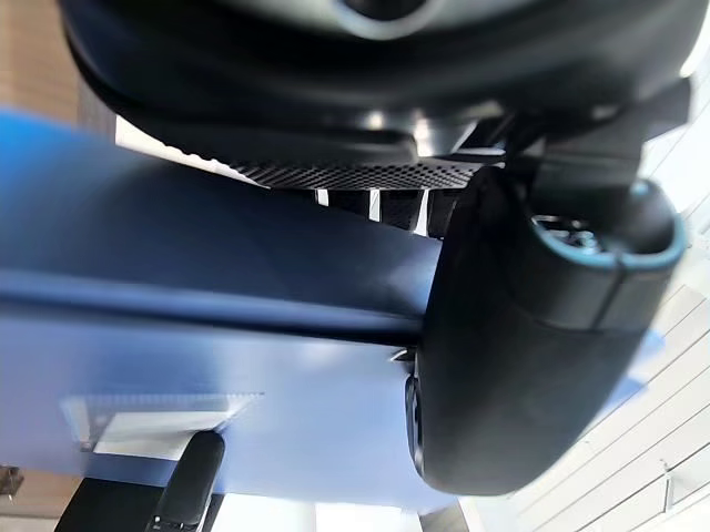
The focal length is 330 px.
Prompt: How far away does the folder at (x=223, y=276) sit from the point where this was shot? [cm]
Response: 8.0 centimeters

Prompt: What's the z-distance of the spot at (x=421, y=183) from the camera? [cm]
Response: 8.1 centimeters

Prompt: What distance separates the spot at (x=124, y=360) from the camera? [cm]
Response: 8.4 centimeters

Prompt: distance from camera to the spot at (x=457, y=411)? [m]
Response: 0.063 meters

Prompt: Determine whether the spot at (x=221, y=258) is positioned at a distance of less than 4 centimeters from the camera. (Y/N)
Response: N

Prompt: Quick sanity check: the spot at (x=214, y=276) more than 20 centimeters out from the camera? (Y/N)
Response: N

